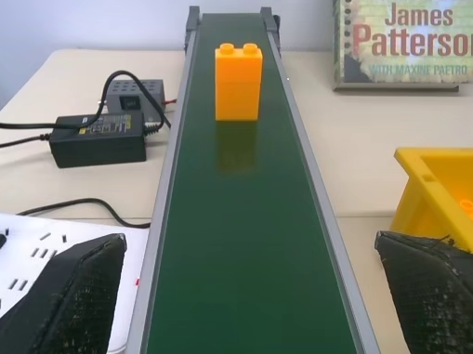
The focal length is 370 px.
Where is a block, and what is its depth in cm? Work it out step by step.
Pixel: (239, 66)
Endpoints: (239, 48), (239, 120)
Size in pixels = 120 - 48 = 72 px
Real size ≈ 4.9 cm
Distance from the camera = focal length × real size / size in pixels = 370 × 4.9 / 72 = 25.2 cm
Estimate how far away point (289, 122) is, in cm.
27.2
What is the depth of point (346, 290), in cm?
15.8
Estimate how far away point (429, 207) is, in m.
0.206
